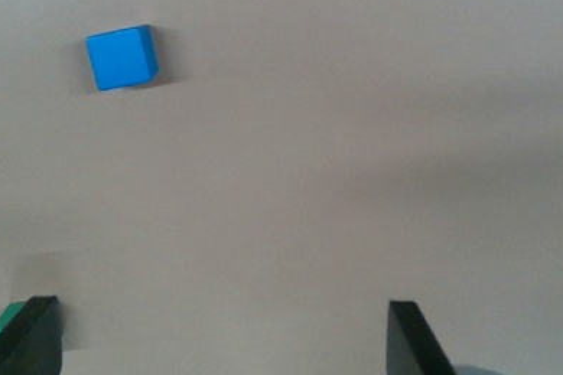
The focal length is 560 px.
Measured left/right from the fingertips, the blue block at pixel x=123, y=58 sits 0.113 m to the left.
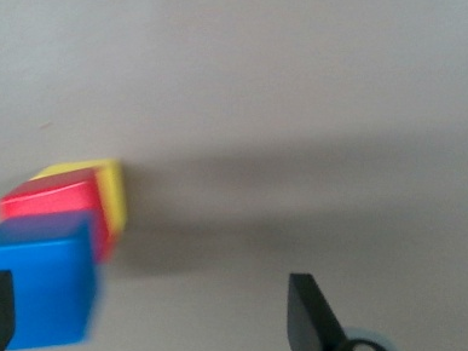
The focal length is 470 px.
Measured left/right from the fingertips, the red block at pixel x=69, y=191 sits 0.050 m to the left.
